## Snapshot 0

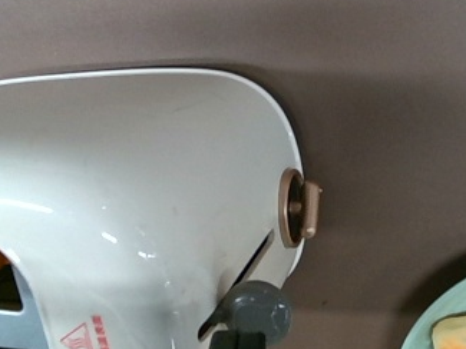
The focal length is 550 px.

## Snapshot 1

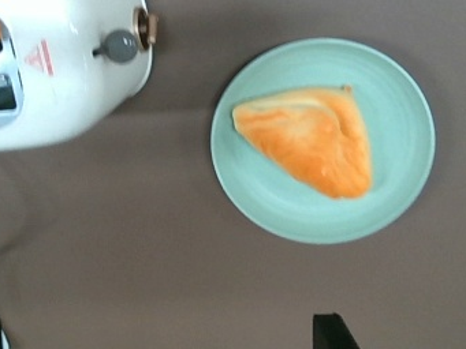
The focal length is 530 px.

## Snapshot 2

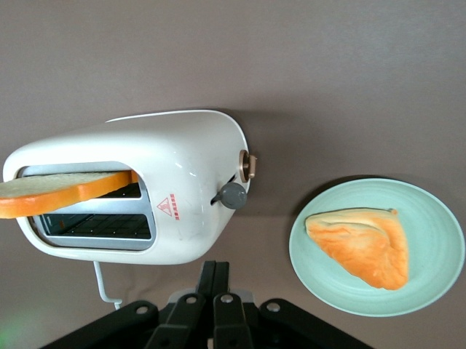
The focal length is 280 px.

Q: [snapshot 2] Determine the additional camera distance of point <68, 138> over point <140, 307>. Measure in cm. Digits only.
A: 14.9
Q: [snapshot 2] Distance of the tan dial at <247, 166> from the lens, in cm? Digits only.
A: 33.0
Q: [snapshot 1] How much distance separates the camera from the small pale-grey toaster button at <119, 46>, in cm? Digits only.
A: 35.0
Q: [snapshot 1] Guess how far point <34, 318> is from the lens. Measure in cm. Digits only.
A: 63.8
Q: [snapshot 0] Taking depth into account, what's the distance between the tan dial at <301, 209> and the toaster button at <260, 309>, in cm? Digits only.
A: 9.7
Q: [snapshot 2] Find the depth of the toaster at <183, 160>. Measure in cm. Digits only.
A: 22.5
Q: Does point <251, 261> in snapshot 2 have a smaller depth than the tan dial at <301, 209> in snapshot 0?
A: no
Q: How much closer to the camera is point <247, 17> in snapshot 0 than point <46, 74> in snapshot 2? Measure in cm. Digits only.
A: 12.0
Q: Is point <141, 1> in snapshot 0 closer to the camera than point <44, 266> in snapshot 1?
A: yes
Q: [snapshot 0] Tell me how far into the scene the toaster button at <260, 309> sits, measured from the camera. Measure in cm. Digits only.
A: 18.0
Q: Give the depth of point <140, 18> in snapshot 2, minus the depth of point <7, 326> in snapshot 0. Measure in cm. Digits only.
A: 15.1
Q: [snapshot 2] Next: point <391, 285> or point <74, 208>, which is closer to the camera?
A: point <74, 208>
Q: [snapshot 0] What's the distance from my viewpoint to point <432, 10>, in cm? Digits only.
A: 25.9
